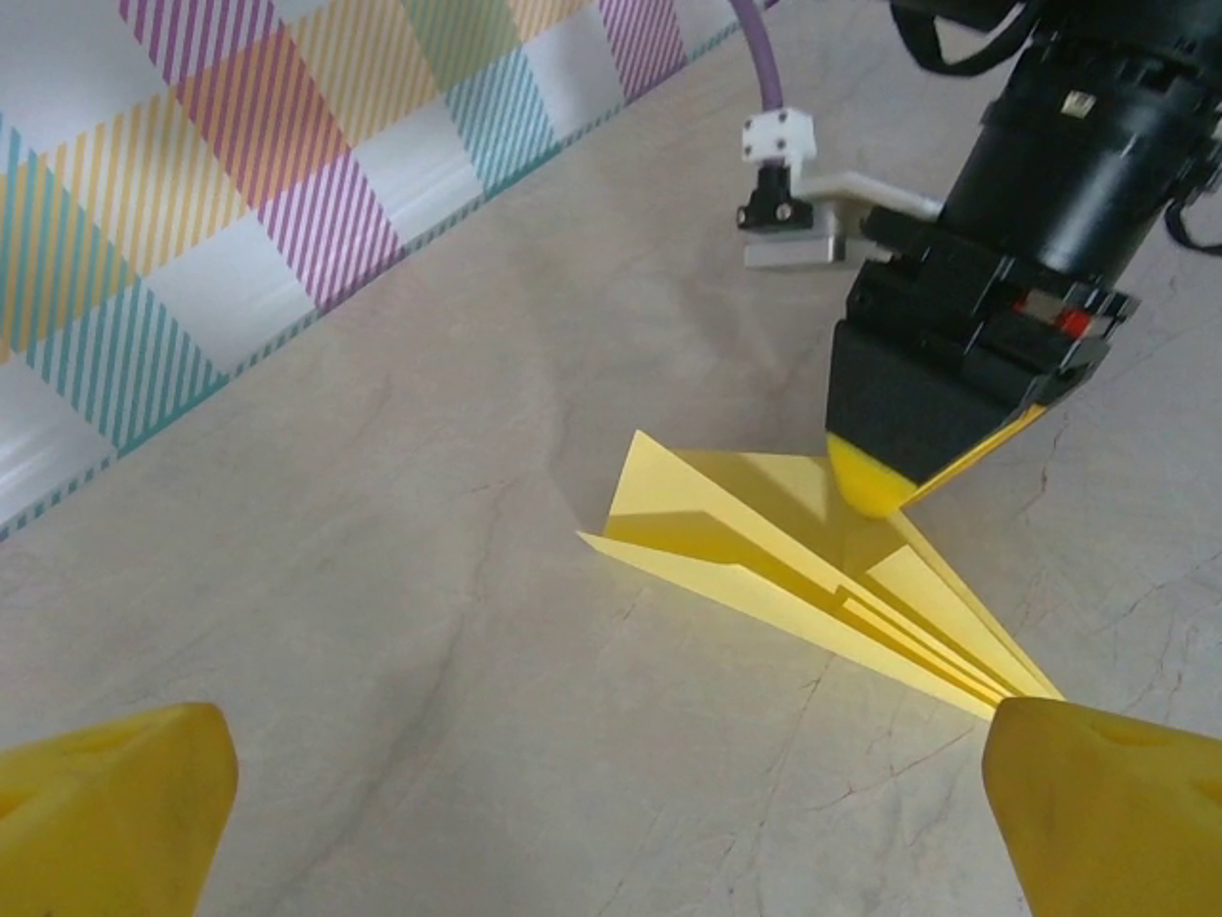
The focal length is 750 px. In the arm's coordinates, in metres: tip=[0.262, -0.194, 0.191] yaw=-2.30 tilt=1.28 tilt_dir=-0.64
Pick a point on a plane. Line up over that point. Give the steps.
Plane: pixel (764, 545)
Going straight down, the gripper lands: below the image
Offset right in the image: about 0.024 m
Offset up in the image: about 0.133 m
Image right, in the arm's axes = (cos(yaw), sin(yaw)) = (cos(-2.30), sin(-2.30)) = (-0.666, -0.746)
Image up, in the arm's axes = (-sin(yaw), cos(yaw)) = (0.746, -0.666)
Move = offset right * image right + offset up * image up = 0.024 * (-0.666, -0.746) + 0.133 * (0.746, -0.666) = (0.083, -0.106) m
New position = tip + move = (0.262, -0.194) + (0.083, -0.106) = (0.345, -0.300) m
Length of the move = sqrt(0.083^2 + (-0.106)^2) = 0.135 m
Lined up already (within 0.02 m)? 0.135 >= 0.02, so no
